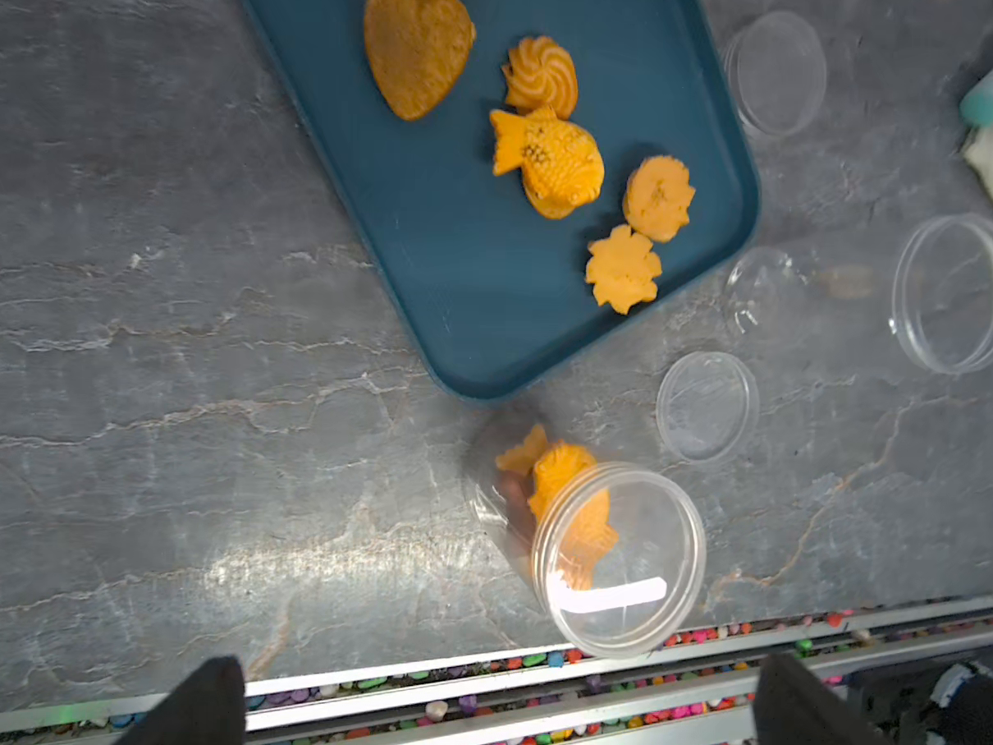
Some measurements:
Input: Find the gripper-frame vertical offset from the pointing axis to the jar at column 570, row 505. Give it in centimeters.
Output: down 3.5cm
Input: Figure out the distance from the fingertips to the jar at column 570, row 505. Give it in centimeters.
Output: approx. 9.9cm
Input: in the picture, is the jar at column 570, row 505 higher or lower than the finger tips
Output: higher
